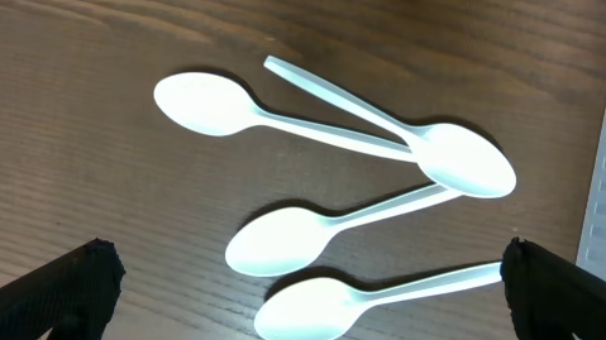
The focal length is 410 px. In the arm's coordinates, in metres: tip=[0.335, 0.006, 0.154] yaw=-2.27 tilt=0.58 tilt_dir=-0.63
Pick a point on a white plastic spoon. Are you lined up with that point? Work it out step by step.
White plastic spoon: pixel (308, 315)
Spot straight below the gripper: (315, 204)
Offset right in the picture ≈ -0.004 m
Offset up in the picture ≈ -0.066 m
Picture right, in the arm's axes = (cos(yaw), sin(yaw)) = (cos(-2.27), sin(-2.27)) = (-0.644, -0.765)
Picture up, in the arm's axes = (-sin(yaw), cos(yaw)) = (0.765, -0.644)
Move = offset right × picture right + offset up × picture up = -0.004 × (-0.644, -0.765) + (-0.066) × (0.765, -0.644) = (-0.048, 0.046) m
New position = tip + move = (0.335, 0.006) + (-0.048, 0.046) = (0.287, 0.052) m
Distance to move = √((-0.048)² + 0.046²) = 0.066 m
Lined up (within 0.02 m)? 0.066 ≥ 0.02, so no
